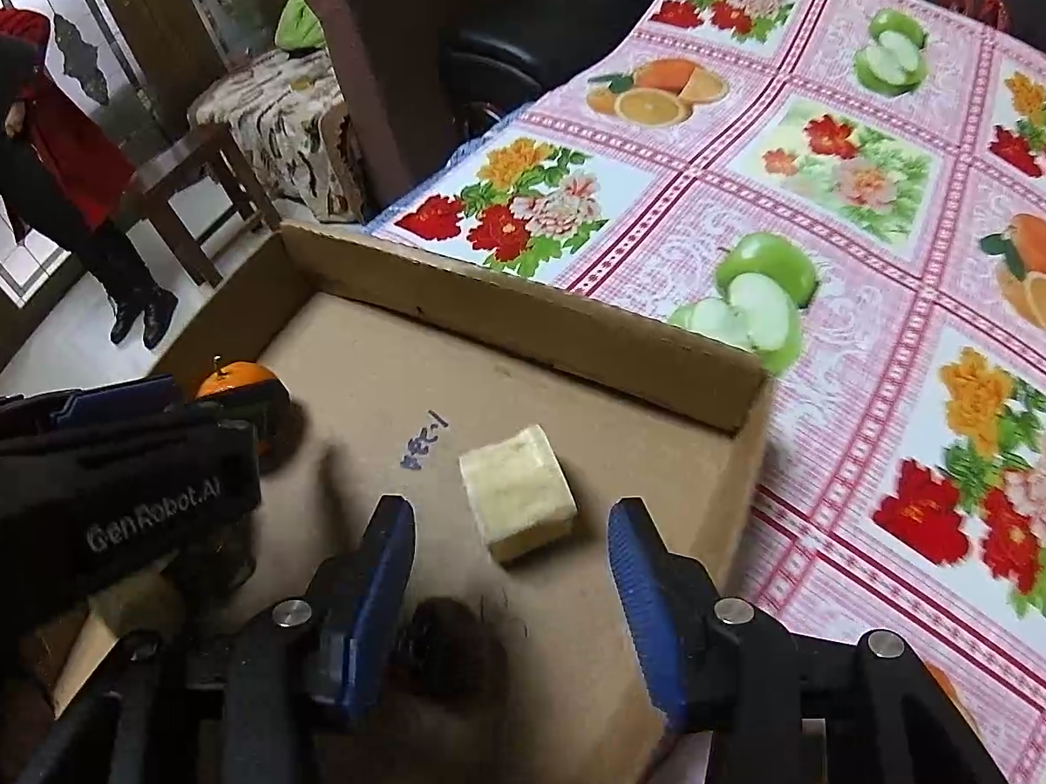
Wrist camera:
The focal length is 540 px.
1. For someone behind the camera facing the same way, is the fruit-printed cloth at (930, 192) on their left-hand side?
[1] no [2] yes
[1]
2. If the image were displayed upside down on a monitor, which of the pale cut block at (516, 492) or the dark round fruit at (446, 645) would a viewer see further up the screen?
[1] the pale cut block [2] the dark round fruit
[2]
